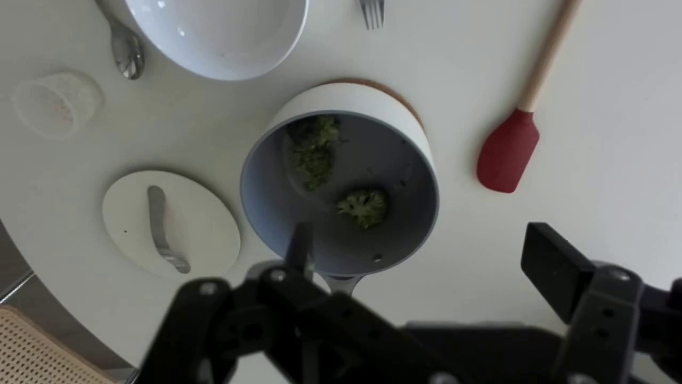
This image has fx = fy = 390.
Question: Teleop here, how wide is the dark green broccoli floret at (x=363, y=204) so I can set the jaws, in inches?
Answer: 2.5 inches.

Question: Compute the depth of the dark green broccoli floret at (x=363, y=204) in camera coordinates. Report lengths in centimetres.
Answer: 48.8 centimetres.

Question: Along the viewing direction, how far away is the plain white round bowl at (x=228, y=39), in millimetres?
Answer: 427 millimetres.

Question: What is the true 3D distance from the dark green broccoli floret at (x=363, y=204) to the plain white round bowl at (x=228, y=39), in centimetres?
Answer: 24.4 centimetres.

